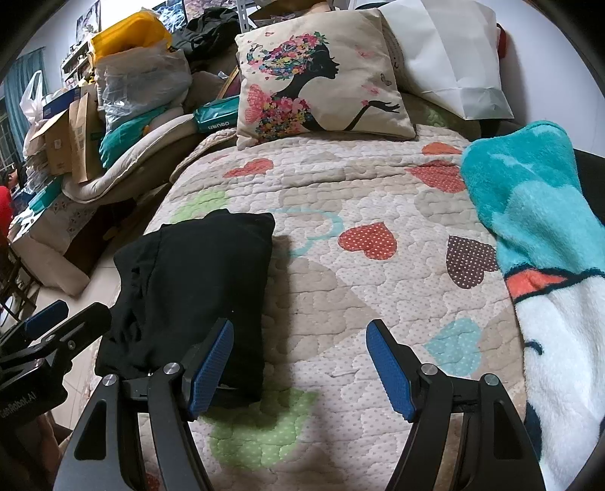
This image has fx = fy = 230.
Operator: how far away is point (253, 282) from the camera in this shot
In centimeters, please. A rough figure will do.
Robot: around 18 cm
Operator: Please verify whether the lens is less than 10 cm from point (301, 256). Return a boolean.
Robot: false
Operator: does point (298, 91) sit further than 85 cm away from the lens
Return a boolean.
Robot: false
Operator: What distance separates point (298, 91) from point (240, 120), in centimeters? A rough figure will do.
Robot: around 15 cm
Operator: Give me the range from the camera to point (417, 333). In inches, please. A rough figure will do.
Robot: around 7 in
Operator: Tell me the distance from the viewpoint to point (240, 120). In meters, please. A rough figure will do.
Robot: around 0.43 m
